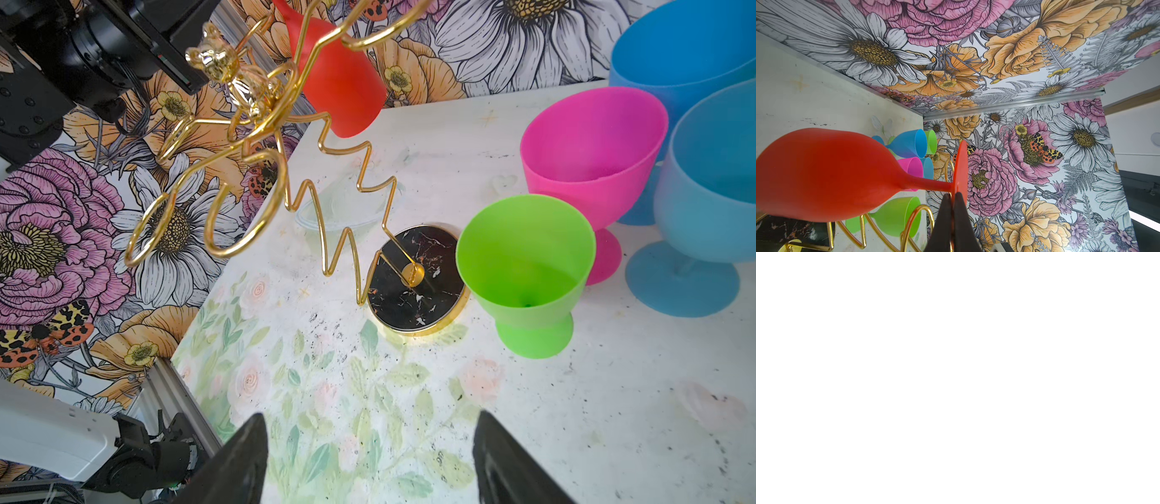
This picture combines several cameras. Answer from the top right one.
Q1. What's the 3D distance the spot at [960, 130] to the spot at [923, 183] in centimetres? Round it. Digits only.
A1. 75

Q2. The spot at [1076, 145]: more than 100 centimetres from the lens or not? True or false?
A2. False.

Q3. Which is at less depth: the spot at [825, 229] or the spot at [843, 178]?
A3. spot at [843, 178]

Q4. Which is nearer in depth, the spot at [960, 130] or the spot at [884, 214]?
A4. spot at [884, 214]

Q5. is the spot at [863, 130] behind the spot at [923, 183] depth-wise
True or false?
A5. True.

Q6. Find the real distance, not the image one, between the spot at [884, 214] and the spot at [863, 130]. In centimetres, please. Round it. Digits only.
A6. 23

